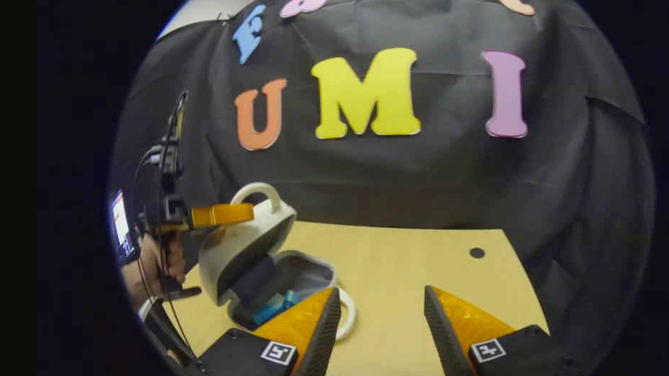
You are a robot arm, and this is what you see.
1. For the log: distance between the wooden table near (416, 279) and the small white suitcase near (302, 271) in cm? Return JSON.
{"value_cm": 30.3}
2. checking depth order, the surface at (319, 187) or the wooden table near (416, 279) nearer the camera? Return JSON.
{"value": "wooden table near (416, 279)"}
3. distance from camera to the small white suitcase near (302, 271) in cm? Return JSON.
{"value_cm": 58.0}
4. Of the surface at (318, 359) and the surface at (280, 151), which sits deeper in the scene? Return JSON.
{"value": "surface at (280, 151)"}
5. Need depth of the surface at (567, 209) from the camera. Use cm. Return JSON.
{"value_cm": 53.6}
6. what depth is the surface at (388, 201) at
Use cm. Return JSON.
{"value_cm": 79.1}
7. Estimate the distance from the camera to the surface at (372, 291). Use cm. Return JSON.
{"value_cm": 52.3}
